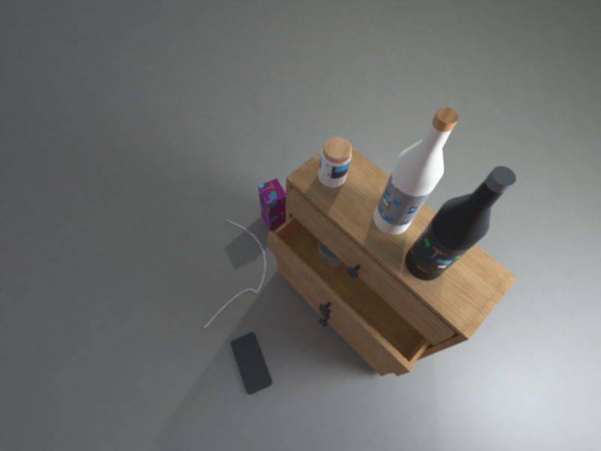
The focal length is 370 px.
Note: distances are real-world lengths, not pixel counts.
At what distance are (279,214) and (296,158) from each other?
323 mm

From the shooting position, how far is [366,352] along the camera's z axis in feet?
3.343

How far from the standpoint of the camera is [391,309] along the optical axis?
0.920 metres

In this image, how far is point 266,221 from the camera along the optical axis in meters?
1.263

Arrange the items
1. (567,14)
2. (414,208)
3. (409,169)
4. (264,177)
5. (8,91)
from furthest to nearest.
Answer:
(567,14), (8,91), (264,177), (414,208), (409,169)

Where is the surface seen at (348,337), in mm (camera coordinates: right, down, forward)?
(139, 322, 1059)

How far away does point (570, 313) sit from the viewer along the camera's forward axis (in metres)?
1.187

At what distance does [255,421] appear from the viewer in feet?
3.331

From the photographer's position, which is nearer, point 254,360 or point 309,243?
point 309,243

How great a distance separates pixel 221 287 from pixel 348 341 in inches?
16.99

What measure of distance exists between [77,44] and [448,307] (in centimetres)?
187.9

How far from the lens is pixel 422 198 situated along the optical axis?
0.639 m

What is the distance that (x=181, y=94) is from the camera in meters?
1.553

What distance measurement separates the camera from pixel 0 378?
3.412ft

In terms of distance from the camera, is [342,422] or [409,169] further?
[342,422]

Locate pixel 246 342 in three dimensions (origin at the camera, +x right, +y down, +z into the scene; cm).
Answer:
(-16.2, 34.8, 110.1)

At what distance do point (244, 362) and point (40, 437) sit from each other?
0.558m
